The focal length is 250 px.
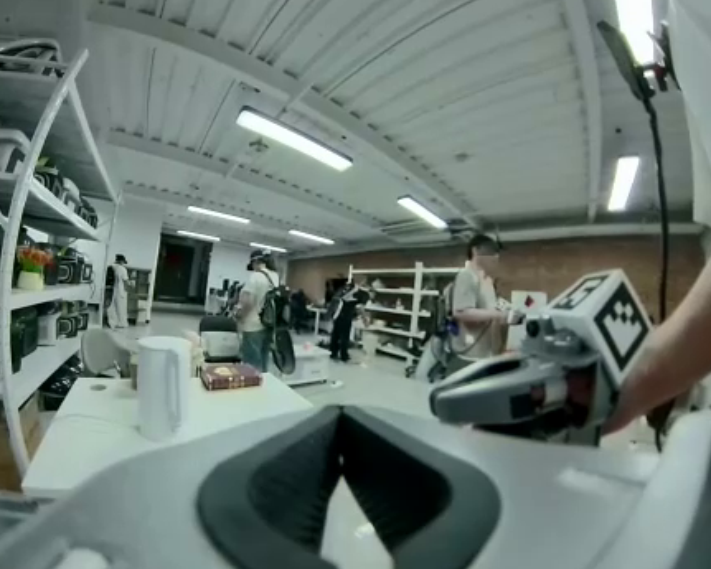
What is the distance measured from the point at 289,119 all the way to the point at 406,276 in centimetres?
378.2

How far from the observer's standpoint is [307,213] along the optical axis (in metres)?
5.157

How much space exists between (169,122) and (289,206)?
2.867 m

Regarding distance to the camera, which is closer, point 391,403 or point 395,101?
point 395,101

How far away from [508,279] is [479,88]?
132.20 inches

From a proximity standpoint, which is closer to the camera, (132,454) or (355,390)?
(132,454)

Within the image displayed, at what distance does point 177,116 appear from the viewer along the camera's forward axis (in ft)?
6.664

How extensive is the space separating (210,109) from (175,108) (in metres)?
0.401

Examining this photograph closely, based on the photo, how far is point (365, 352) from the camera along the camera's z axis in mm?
5310

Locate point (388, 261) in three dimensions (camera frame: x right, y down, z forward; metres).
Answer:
(0.724, -0.505, 5.404)

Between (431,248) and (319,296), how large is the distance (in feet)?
9.295

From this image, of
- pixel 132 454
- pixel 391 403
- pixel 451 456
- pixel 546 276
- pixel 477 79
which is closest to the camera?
pixel 451 456

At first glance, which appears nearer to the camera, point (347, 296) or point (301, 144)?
point (301, 144)

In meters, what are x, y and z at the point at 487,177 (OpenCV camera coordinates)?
(1.792, -1.435, 3.033)

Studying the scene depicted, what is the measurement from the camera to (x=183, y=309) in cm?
510.6

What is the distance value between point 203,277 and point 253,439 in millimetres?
6308

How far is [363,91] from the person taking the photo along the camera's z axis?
1.860m

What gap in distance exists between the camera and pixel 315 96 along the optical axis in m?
1.854

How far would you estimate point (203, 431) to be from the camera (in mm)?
545

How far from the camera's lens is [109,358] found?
1110 millimetres

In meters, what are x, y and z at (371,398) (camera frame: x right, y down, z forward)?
(0.219, 1.412, 2.927)

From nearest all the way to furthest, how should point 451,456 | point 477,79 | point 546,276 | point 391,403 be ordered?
1. point 451,456
2. point 477,79
3. point 391,403
4. point 546,276

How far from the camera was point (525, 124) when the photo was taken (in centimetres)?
192.8
